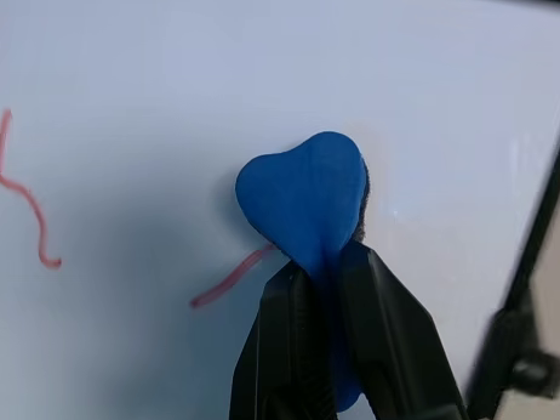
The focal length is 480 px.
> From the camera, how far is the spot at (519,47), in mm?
I'd say 140 mm.
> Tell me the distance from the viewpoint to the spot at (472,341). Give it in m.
Approximately 0.147 m.
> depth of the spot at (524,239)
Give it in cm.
Roughly 14.2 cm from the viewpoint.
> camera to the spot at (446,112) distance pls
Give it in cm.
It's roughly 14.6 cm from the lens.
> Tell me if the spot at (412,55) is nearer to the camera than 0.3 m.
yes
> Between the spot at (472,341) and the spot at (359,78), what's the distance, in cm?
Around 9.2 cm, point to point.
